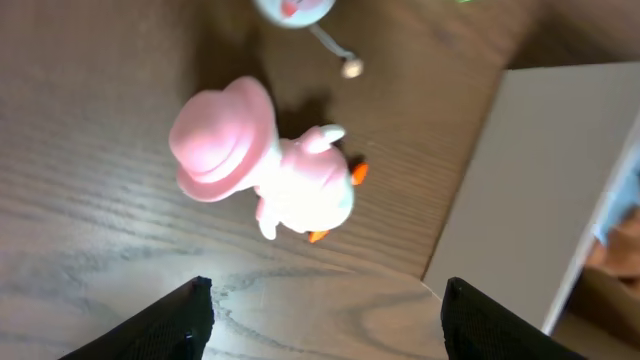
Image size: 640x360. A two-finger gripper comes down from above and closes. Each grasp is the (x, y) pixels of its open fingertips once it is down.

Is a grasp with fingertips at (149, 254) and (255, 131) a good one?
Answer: No

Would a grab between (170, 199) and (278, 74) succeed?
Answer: Yes

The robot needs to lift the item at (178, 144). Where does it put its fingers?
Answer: [[216, 214], [283, 69]]

